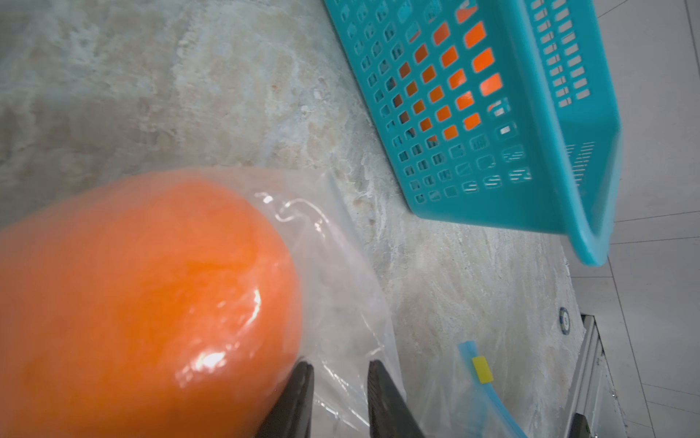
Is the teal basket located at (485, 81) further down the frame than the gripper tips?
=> No.
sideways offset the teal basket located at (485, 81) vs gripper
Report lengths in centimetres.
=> Around 6.6 cm to the right.
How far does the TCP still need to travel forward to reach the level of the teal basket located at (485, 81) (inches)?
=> About 2.6 in along the axis.
